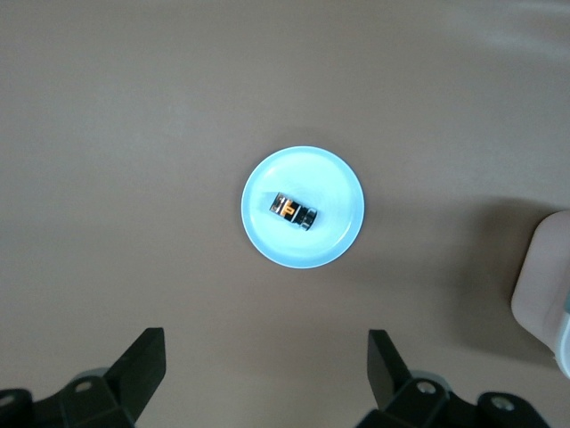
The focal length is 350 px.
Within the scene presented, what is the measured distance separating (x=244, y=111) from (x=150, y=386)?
0.450 m

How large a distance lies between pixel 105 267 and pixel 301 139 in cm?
37.8

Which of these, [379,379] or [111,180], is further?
[111,180]

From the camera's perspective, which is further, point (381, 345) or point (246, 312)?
point (246, 312)

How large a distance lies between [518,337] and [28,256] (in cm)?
81.6

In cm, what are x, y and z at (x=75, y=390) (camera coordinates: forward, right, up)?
(10.4, -6.4, -5.2)

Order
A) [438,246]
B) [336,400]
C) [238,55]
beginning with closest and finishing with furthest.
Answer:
[238,55] < [438,246] < [336,400]

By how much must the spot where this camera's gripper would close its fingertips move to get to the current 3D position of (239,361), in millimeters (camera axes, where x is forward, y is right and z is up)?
(413, -71, -179)

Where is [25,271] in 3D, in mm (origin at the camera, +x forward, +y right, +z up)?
(562, -431, -88)

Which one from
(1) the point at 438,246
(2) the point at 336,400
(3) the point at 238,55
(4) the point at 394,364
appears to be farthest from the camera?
(2) the point at 336,400

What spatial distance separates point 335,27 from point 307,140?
0.169 meters

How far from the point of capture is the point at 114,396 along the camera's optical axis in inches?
4.31

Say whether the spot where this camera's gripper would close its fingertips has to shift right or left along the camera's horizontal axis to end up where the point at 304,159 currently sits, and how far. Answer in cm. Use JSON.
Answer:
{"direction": "right", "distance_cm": 3.5}

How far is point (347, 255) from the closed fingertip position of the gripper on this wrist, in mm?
402

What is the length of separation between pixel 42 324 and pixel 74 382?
596 millimetres

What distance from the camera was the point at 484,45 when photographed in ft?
1.664

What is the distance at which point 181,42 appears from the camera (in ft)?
1.680

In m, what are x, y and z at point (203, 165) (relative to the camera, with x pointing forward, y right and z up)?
(0.536, -0.131, 0.081)

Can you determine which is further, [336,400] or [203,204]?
[336,400]

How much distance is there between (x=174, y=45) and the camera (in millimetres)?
513

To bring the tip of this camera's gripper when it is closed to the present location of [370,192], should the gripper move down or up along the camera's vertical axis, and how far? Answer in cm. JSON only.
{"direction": "up", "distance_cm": 10.2}

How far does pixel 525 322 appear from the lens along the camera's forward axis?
1.690 ft

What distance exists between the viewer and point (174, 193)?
54.2 centimetres

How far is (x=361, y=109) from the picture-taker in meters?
0.522

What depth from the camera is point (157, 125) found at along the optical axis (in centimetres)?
52.8

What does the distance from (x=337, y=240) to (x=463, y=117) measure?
0.268 meters

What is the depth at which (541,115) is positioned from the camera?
51.9 cm
